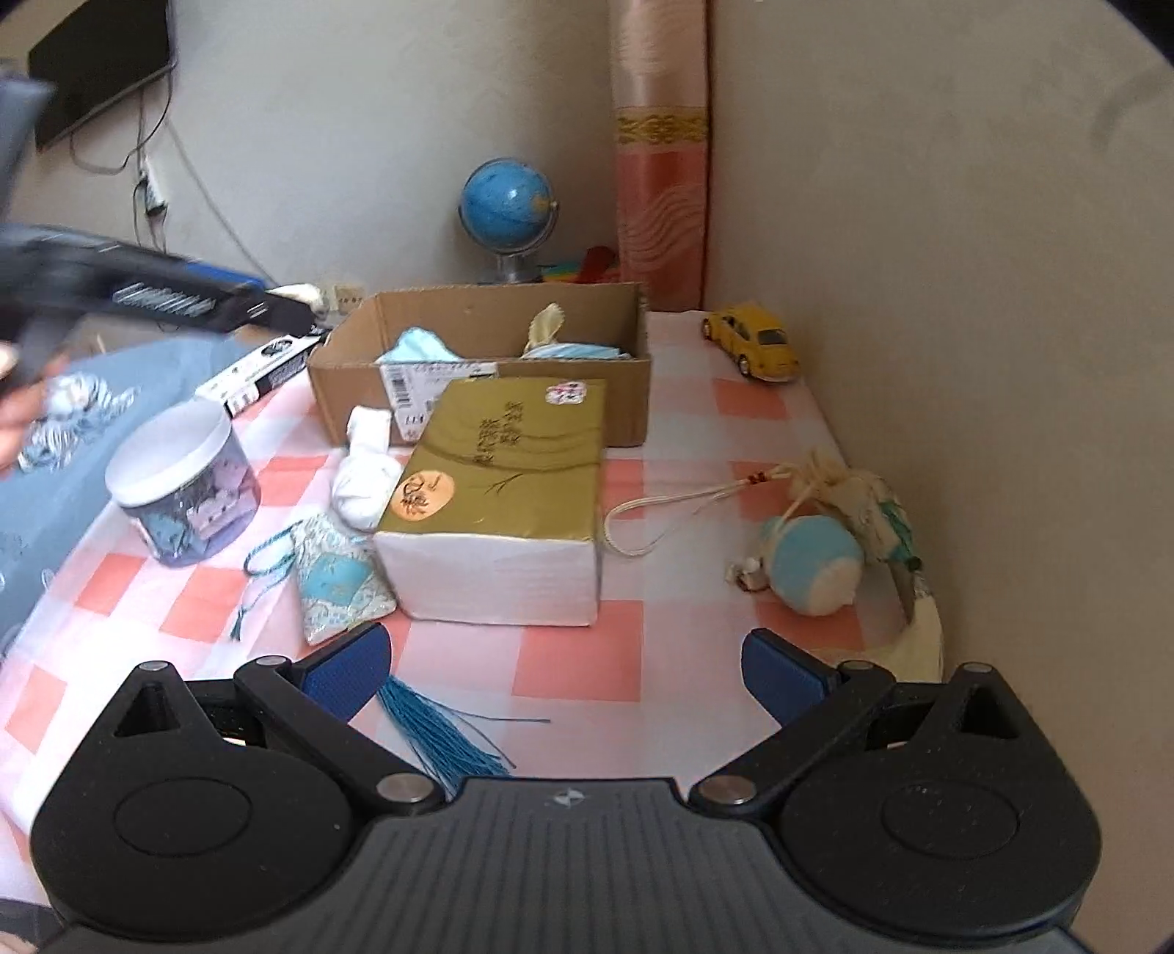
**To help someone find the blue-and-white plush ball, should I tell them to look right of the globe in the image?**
yes

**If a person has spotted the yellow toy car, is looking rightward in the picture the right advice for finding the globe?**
no

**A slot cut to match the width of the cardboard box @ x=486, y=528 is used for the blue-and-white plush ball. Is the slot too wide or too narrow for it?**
too wide

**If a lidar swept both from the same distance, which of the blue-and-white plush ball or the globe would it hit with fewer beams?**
the blue-and-white plush ball

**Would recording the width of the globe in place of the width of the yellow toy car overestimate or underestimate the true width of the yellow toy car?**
overestimate

